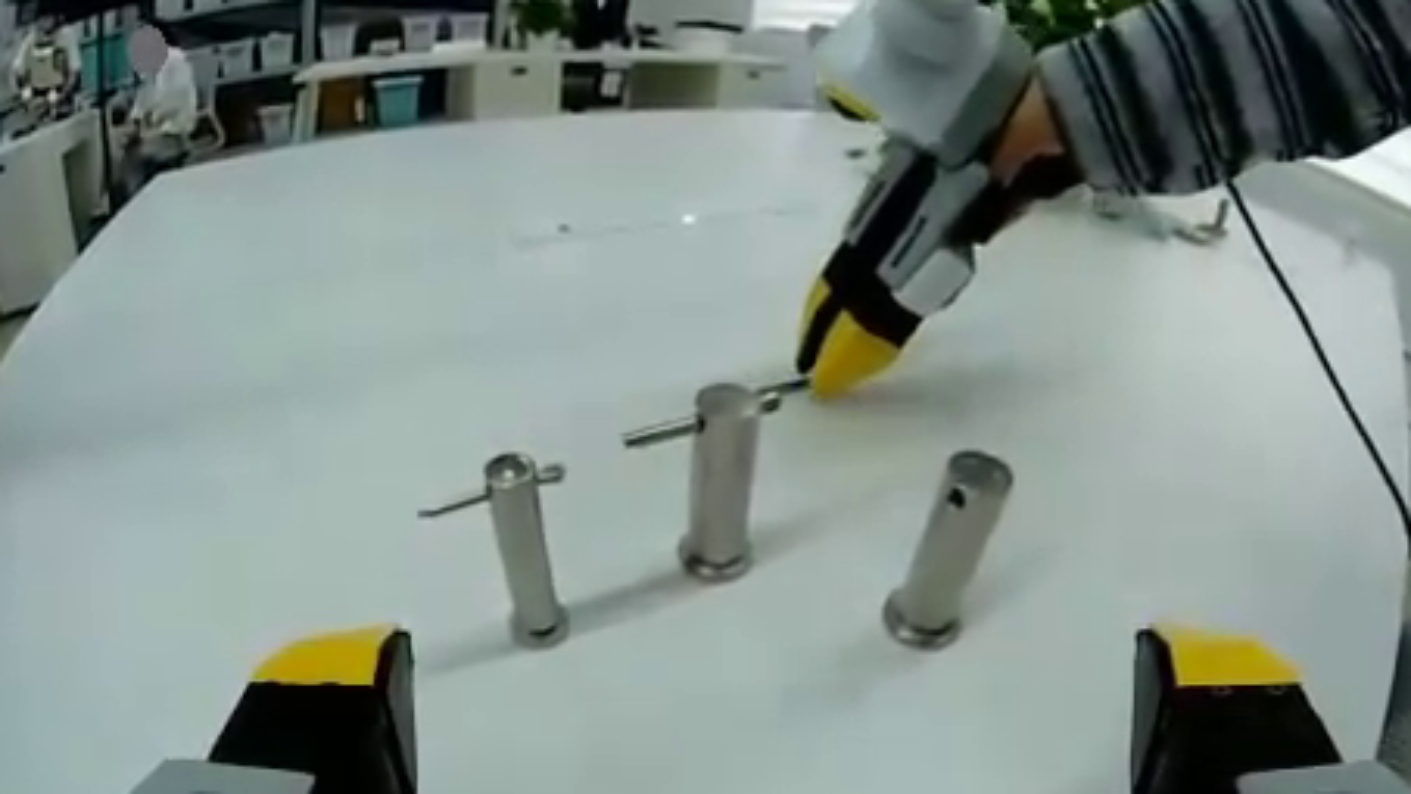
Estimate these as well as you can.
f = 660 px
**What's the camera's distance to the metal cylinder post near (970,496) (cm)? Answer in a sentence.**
The camera is 16.9 cm from the metal cylinder post near (970,496).

